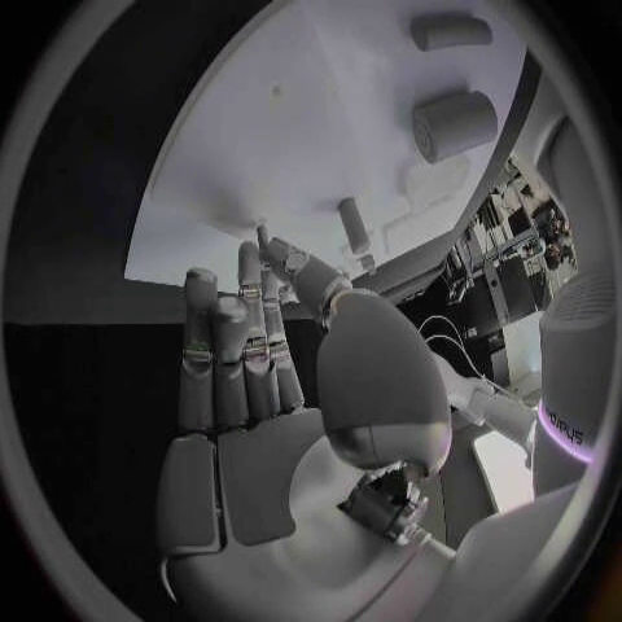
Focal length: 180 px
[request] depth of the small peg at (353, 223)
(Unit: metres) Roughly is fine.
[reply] Depth: 0.13 m.
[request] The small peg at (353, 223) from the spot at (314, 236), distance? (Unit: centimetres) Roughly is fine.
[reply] roughly 6 cm
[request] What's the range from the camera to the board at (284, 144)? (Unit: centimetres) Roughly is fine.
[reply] Close to 8 cm.
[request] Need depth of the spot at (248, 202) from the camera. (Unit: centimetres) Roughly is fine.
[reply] 11 cm or so.
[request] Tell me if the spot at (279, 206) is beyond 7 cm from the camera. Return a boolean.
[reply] true
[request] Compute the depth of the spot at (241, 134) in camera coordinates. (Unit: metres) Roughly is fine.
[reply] Approximately 0.06 m.
